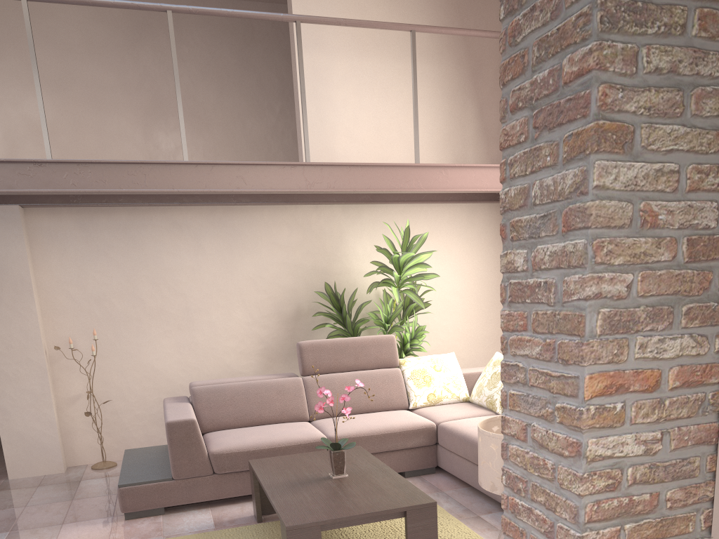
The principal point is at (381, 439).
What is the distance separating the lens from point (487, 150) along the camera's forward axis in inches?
235

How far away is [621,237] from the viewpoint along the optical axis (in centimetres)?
144

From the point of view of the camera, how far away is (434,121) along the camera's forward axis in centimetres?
575

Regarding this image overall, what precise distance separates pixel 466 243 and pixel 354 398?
2.20 metres

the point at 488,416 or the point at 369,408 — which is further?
the point at 369,408

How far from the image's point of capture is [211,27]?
6.53m

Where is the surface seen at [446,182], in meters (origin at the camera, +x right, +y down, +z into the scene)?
(0.53, -2.05, 5.08)

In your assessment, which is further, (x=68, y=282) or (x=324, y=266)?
(x=324, y=266)

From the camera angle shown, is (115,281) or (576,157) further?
(115,281)

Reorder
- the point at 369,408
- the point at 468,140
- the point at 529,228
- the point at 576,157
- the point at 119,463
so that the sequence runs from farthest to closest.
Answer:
the point at 468,140, the point at 119,463, the point at 369,408, the point at 529,228, the point at 576,157

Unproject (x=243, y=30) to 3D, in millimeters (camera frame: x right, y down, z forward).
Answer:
(-1435, -4260, 6627)

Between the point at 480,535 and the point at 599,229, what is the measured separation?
87.4 inches

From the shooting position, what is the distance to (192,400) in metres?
4.49

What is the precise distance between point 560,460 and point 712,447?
1.34 ft

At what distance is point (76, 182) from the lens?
13.9 feet

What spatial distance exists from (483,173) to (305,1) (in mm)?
2035

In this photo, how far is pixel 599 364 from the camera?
1487mm

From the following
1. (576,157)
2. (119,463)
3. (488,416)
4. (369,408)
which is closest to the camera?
(576,157)

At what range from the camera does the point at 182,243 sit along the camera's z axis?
5.19 m

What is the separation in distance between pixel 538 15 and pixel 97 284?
444 centimetres

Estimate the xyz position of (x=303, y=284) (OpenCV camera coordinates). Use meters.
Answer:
(-0.68, -1.36, 5.57)

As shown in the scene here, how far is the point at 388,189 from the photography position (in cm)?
491

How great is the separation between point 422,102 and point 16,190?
3.44 meters
